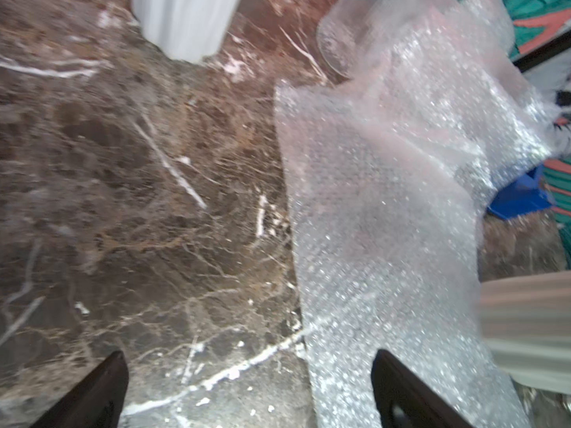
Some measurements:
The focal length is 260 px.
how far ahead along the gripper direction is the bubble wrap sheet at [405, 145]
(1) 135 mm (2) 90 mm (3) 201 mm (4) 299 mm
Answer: (4) 299 mm
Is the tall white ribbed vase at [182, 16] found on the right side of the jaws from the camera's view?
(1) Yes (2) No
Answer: (2) No
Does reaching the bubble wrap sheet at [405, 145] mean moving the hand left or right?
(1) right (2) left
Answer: (1) right
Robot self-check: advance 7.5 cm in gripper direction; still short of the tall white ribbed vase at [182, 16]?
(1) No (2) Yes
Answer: (2) Yes
